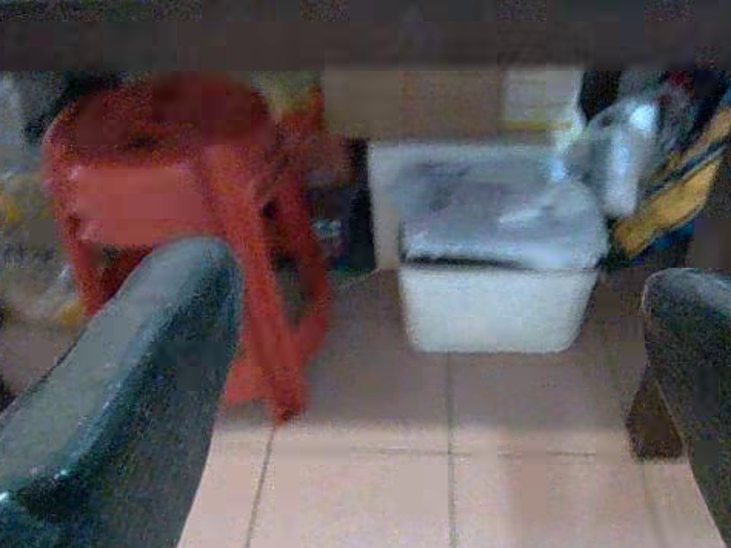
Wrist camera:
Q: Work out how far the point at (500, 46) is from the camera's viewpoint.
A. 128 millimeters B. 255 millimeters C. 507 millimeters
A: C
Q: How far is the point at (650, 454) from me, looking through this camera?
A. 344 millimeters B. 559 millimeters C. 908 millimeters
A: C
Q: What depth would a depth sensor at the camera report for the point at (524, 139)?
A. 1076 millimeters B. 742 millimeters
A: A
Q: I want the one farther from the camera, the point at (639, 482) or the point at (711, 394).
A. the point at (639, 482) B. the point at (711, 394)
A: A
